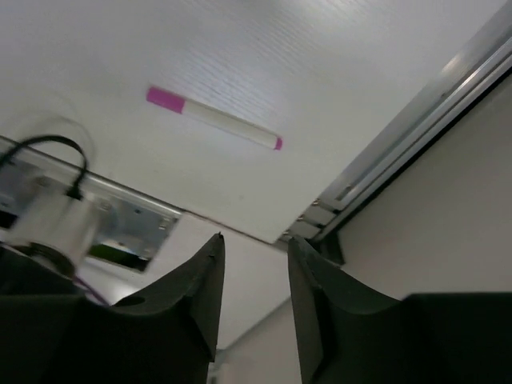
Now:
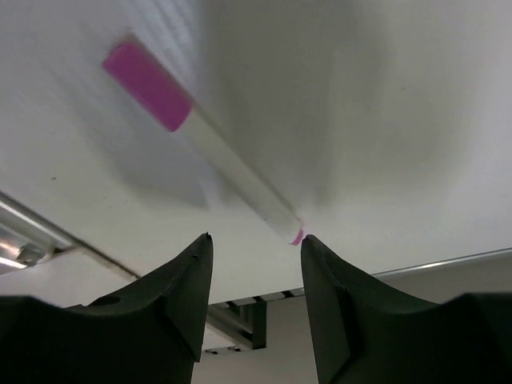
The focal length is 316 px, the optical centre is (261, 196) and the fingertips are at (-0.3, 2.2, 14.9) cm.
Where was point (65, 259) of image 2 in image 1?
[181, 223]
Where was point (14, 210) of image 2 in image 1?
[141, 197]
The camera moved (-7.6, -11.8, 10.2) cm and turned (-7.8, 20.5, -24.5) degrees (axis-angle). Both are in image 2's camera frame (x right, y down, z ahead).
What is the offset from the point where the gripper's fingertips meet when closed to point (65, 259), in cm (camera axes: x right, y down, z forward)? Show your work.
Same point in image 1: (181, 223)
Lens distortion: small
Without the rotation = (181, 223) rotated by (7.8, -20.5, 24.5) degrees = (50, 112)
Parallax in y = 112 - 259 = -147 px
Pixels from centre = 112 - 196 = -84 px
Depth = (focal length × move down - pixels from centre × move ahead) / parallax = (316 × (-11.8) - (-84) × 10.2) / (-147) = (-3728.8 - (-856.8)) / (-147) = -2872 / (-147) = 19.5 cm
Right of the camera ≈ -12.3 cm
Down from the camera ≈ 4.0 cm
Offset = (right, down, depth) - fingertips = (-12.3, 4.0, 19.5) - (-0.3, 2.2, 14.9) = (-12.0, 1.8, 4.6) cm
Would closing now pinch that exact spot? no
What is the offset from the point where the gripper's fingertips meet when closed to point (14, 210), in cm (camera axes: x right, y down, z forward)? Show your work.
Same point in image 1: (141, 197)
Lens distortion: small
Without the rotation = (141, 197) rotated by (7.8, -20.5, 24.5) degrees = (7, 58)
Parallax in y = 58 - 210 = -152 px
Pixels from centre = 58 - 196 = -138 px
Depth = (focal length × move down - pixels from centre × move ahead) / parallax = (316 × (-11.8) - (-138) × 10.2) / (-152) = (-3728.8 - (-1407.6)) / (-152) = -2321.2 / (-152) = 15.3 cm
Right of the camera = (x - centre x) × depth / focal length = (14 - 261) × 15.3 / 316 = -12.0 cm
Down from the camera = (y - centre y) × depth / focal length = (210 - 196) × 15.3 / 316 = 0.7 cm
Offset = (right, down, depth) - fingertips = (-12.0, 0.7, 15.3) - (-0.3, 2.2, 14.9) = (-11.7, -1.5, 0.4) cm
Would closing now pinch that exact spot? no
